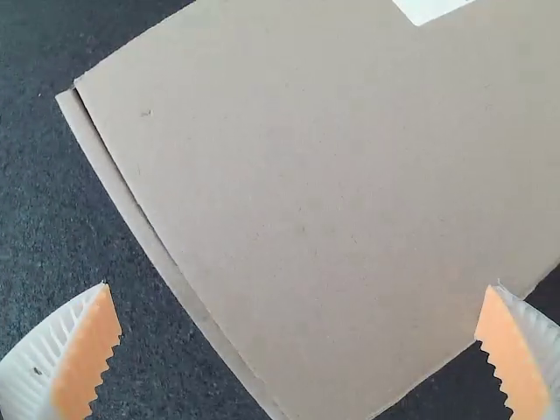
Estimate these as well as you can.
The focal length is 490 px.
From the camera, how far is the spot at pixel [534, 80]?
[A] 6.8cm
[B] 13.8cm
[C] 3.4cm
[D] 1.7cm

[B]

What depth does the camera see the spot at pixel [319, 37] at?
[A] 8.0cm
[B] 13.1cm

[B]

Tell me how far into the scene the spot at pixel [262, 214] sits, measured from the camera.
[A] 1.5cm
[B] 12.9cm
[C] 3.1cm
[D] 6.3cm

[B]

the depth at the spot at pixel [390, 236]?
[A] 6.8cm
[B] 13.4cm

[B]

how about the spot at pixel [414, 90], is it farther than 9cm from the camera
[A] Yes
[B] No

[A]

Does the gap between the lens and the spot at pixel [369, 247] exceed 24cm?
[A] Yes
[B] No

[B]

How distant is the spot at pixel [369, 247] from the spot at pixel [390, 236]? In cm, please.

0.7cm

